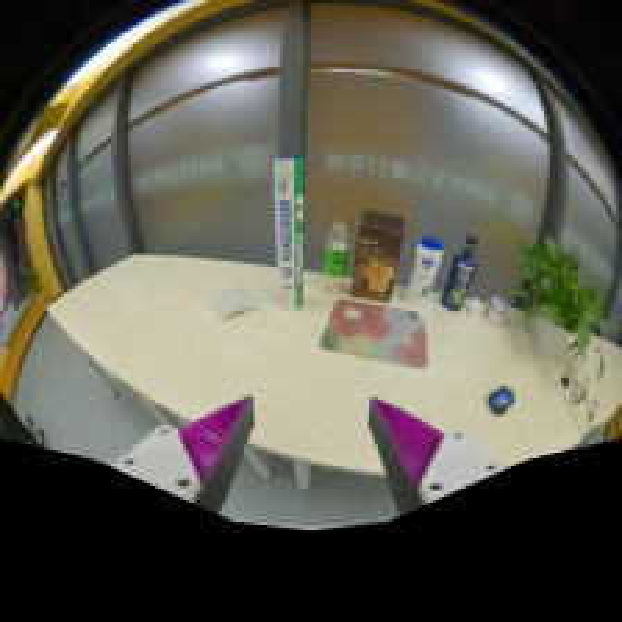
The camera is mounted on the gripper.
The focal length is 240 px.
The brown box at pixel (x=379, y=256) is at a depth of 0.613 meters.
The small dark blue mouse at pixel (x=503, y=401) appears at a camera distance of 0.362 meters.
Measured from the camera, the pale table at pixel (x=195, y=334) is 0.570 meters away.
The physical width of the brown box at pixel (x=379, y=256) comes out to 0.119 meters.
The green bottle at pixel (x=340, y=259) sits 0.646 meters from the camera.
